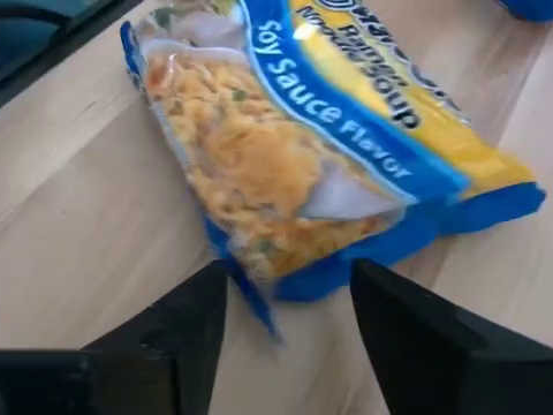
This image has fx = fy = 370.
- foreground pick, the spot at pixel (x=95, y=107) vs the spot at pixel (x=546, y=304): spot at pixel (x=546, y=304)
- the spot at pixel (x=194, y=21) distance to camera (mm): 140
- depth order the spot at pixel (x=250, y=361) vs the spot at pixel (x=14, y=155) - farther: spot at pixel (x=14, y=155)
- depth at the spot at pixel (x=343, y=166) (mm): 112
